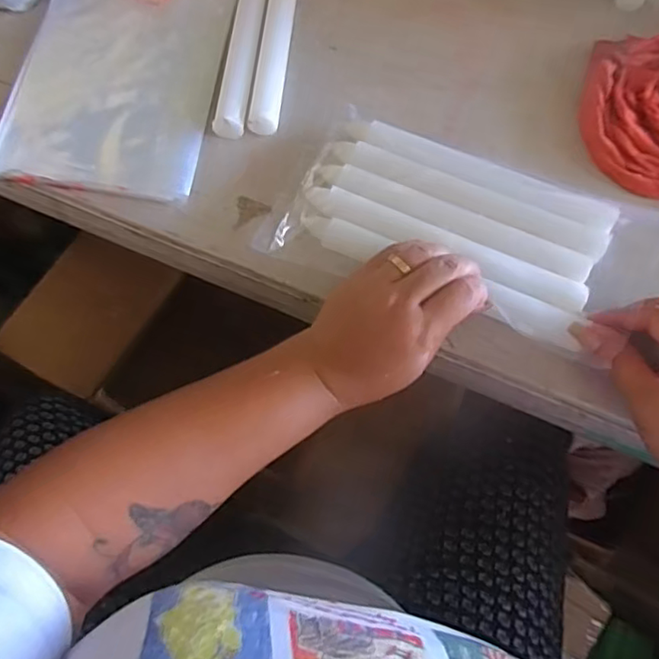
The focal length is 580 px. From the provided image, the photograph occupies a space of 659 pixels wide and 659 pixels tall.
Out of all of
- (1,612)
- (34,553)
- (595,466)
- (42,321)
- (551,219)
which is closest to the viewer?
(1,612)

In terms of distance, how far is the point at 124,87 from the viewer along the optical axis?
46.0cm

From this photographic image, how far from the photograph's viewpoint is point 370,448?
73.0 cm

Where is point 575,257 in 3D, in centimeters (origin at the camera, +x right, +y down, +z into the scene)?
(16.3, -4.8, 39.7)

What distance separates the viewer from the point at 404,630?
278 mm

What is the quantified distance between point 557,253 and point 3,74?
45.6 centimetres

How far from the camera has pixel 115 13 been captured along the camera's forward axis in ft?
1.592

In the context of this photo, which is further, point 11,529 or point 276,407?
point 276,407

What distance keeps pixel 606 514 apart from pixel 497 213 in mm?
624

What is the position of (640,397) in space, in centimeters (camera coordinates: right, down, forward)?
(18.3, 4.0, 35.7)

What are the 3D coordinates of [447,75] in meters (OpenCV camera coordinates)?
(0.099, -0.214, 0.490)

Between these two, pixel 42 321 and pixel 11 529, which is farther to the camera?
pixel 42 321

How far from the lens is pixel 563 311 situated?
0.382m

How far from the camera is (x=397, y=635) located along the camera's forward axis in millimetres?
269

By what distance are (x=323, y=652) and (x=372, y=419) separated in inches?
19.24

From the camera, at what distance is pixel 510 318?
1.260ft

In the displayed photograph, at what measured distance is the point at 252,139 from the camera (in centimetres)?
44.9

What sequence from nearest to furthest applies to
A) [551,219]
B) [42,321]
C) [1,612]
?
[1,612], [551,219], [42,321]

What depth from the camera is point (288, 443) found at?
36.1cm

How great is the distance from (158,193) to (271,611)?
0.297 meters

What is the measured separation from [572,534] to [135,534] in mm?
731

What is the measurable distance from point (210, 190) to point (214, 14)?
0.172 metres

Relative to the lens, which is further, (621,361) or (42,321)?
(42,321)
